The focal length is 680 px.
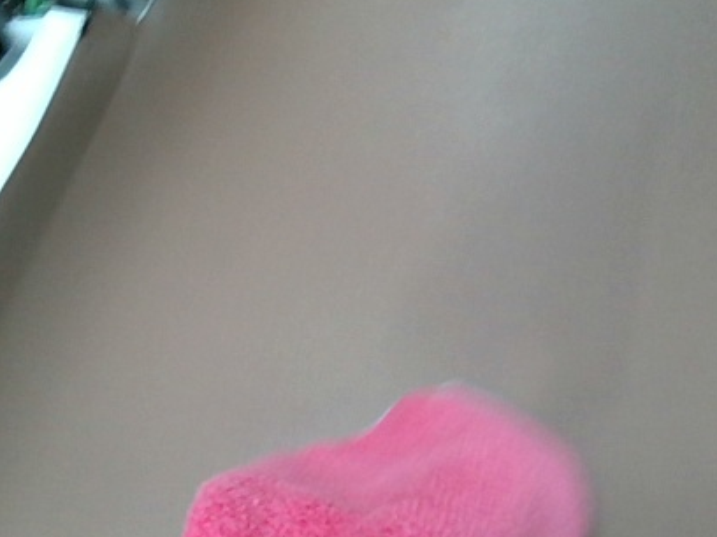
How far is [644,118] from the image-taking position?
0.469 metres

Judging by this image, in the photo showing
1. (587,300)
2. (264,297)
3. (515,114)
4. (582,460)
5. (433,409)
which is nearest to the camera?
(433,409)

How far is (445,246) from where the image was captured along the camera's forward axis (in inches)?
17.40

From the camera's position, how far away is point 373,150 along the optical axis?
48.3 cm

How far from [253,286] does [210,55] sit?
0.686 feet

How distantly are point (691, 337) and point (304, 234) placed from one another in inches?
9.65

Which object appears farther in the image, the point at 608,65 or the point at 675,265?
the point at 608,65

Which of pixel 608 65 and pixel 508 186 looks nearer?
pixel 508 186

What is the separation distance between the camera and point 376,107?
1.641ft

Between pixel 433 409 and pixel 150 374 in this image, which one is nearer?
pixel 433 409

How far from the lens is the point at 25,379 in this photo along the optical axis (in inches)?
17.04

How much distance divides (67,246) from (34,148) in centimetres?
9.9

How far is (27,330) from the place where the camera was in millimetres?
450

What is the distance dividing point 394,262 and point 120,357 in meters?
0.187

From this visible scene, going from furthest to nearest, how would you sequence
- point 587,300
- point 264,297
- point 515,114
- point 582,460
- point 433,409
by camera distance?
point 515,114
point 264,297
point 587,300
point 582,460
point 433,409

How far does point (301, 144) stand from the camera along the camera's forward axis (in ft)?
1.616

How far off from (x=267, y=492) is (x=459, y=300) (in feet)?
1.020

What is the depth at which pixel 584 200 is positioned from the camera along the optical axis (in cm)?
44.5

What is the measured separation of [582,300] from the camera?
0.414 metres

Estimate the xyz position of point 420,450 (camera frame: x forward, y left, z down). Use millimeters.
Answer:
(189, -18, 51)

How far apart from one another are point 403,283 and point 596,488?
0.541 ft

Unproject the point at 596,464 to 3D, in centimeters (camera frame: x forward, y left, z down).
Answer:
(36.9, -13.1, 10.8)

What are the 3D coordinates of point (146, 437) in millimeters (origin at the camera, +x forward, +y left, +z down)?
(405, 130, 104)
